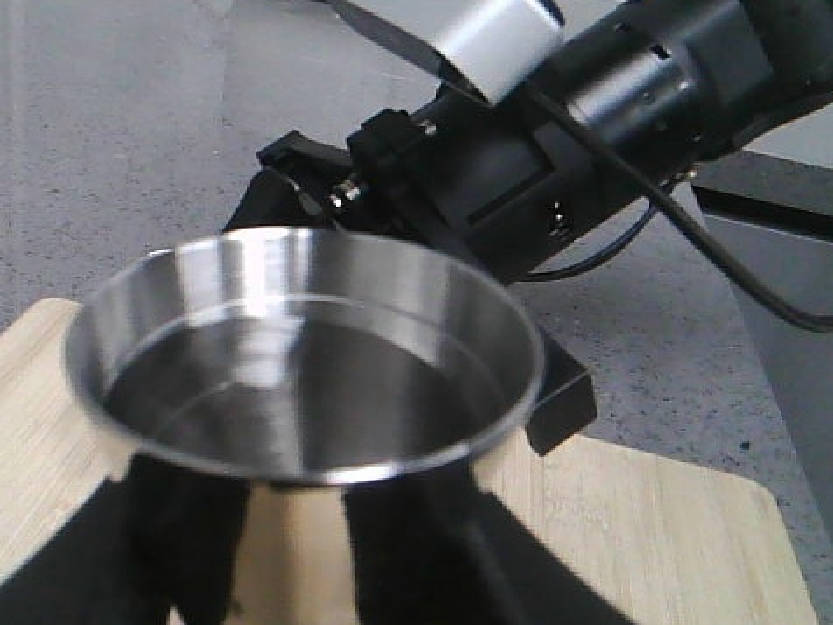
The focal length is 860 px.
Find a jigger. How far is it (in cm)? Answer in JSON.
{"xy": [272, 377], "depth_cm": 10.7}
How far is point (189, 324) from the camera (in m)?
0.104
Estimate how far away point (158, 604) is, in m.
0.096
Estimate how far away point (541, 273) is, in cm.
42.4
